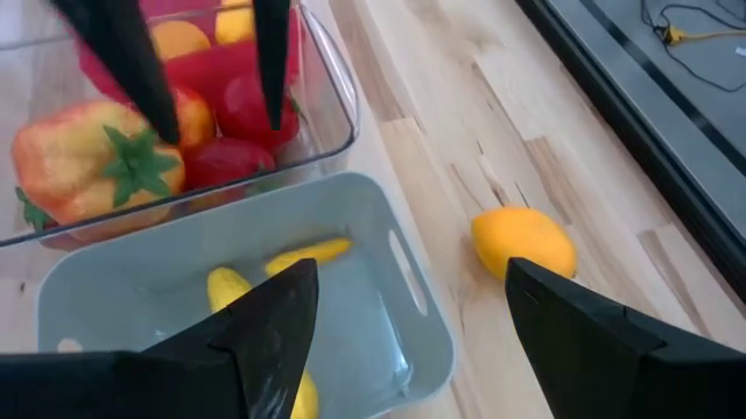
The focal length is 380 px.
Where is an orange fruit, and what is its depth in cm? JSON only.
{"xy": [523, 243], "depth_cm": 25.5}
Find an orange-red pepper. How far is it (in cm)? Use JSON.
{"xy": [94, 164], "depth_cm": 19.3}
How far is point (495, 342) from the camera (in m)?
0.27
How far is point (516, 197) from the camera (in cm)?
33.1
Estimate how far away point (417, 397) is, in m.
0.19
